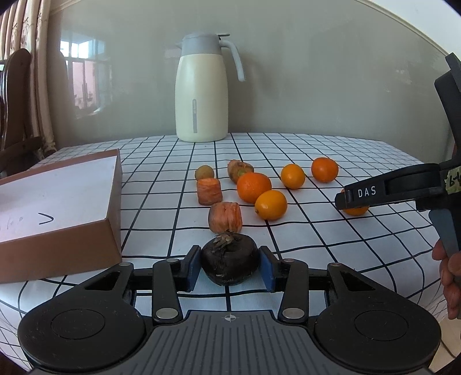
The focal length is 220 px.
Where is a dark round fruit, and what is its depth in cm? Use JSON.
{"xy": [228, 264], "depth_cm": 13.1}
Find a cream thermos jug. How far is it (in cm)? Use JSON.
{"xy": [200, 90], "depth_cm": 44.2}
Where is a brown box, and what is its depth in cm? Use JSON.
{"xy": [60, 210], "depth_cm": 22.5}
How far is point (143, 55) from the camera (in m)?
0.49
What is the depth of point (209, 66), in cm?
42.4
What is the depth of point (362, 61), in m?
0.53
